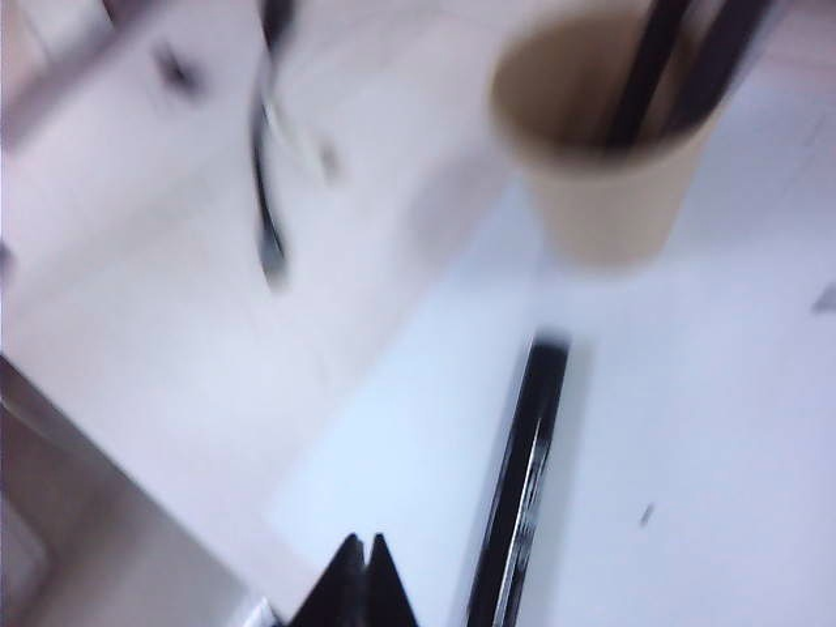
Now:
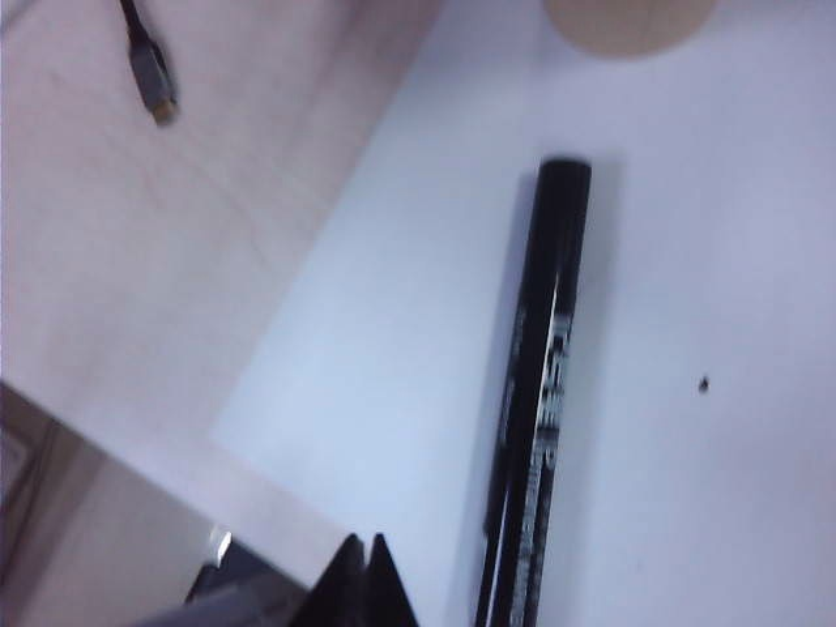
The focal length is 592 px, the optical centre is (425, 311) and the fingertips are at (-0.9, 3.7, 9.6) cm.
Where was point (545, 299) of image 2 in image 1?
[529, 432]
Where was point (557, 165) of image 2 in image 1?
[542, 349]
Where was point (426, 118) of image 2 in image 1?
[457, 299]
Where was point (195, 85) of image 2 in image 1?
[303, 267]
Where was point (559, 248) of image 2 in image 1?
[543, 396]
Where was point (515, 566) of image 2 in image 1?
[490, 626]
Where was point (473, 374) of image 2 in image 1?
[472, 487]
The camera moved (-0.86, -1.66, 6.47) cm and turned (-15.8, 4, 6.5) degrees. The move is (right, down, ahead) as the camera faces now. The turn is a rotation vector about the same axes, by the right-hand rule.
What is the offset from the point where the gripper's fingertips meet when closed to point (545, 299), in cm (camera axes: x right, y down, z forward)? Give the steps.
Same point in image 1: (529, 432)
Lens distortion: small
With the camera's turn undone = (529, 432) rotated by (15.8, -4, -6.5) degrees = (489, 257)
Shift in x = 489 - 545 = -56 px
Pixels from centre = 489 - 425 = 64 px
Depth = (focal length × move right - pixels from centre × move ahead) / shift = (592 × (-0.86) - 64 × 6.47) / (-56) = (-509.12 - 414.08) / (-56) = -923.2 / (-56) = 16.5 cm
Right of the camera = (x - centre x) × depth / focal length = (545 - 425) × 16.5 / 592 = 3.3 cm
Down from the camera = (y - centre y) × depth / focal length = (299 - 311) × 16.5 / 592 = -0.3 cm
Offset = (right, down, depth) - fingertips = (3.3, -0.3, 16.5) - (-0.9, 3.7, 9.6) = (4.2, -4.0, 6.9) cm
Would closing now pinch that exact spot? no
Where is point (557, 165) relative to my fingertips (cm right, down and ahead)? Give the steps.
Same point in image 1: (542, 349)
Lens distortion: small
With the camera's turn undone = (542, 349) rotated by (15.8, -4, -6.5) degrees = (496, 173)
Shift in x = 496 - 557 = -61 px
Pixels from centre = 496 - 425 = 71 px
Depth = (focal length × move right - pixels from centre × move ahead) / shift = (592 × (-0.86) - 71 × 6.47) / (-61) = (-509.12 - 459.37) / (-61) = -968.49 / (-61) = 15.9 cm
Right of the camera = (x - centre x) × depth / focal length = (557 - 425) × 15.9 / 592 = 3.5 cm
Down from the camera = (y - centre y) × depth / focal length = (165 - 311) × 15.9 / 592 = -3.9 cm
Offset = (right, down, depth) - fingertips = (3.5, -3.9, 15.9) - (-0.9, 3.7, 9.6) = (4.4, -7.6, 6.3) cm
Would closing now pinch that exact spot? no
